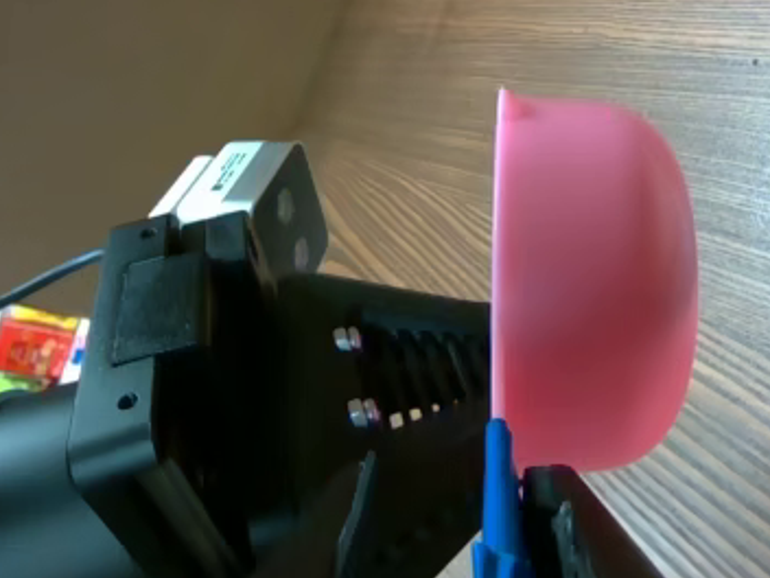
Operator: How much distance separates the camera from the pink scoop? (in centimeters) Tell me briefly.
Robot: 11.4 cm or so.
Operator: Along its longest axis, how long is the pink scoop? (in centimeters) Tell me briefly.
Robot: Somewhere around 6.5 cm.
